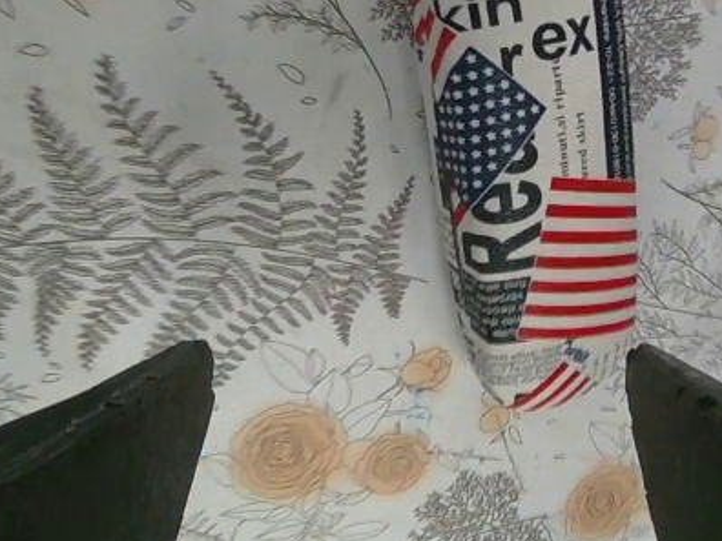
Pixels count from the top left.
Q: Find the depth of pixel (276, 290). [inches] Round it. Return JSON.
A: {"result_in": 9}
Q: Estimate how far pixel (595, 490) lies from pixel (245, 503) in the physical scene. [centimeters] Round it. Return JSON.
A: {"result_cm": 15}
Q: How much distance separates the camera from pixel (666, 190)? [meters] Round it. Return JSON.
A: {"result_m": 0.26}
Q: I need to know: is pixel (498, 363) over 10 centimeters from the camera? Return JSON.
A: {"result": true}
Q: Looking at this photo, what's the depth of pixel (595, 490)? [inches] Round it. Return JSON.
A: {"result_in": 12}
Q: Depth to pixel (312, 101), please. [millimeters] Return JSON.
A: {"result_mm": 214}
